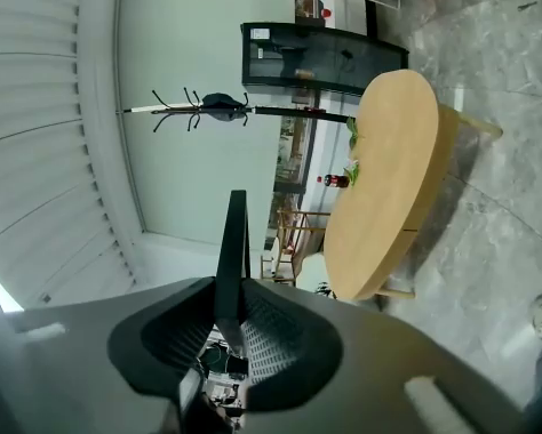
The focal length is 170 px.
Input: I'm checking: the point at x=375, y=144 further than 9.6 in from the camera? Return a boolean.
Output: true
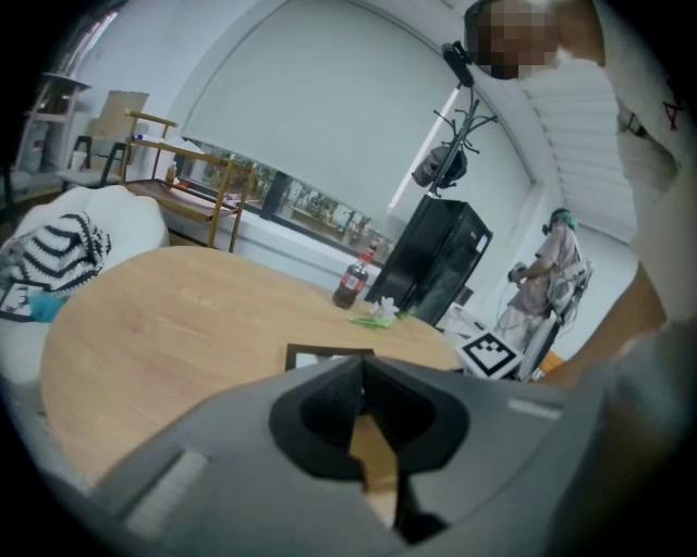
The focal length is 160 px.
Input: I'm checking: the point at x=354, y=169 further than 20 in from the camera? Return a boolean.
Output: true
